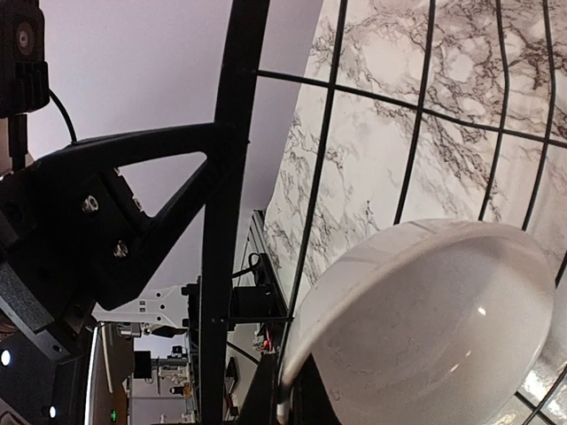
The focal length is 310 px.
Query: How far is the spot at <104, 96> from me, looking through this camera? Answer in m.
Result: 0.436 meters
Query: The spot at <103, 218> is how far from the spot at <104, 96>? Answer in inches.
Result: 17.7 inches
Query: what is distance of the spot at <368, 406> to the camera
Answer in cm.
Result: 12.1 centimeters
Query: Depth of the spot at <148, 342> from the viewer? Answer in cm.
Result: 344.3 centimeters
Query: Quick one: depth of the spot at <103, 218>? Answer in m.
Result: 0.101 meters
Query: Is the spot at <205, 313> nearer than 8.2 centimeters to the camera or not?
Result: no
